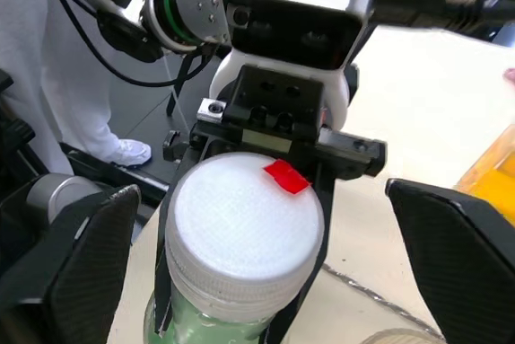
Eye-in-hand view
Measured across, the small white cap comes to 39 millimeters.
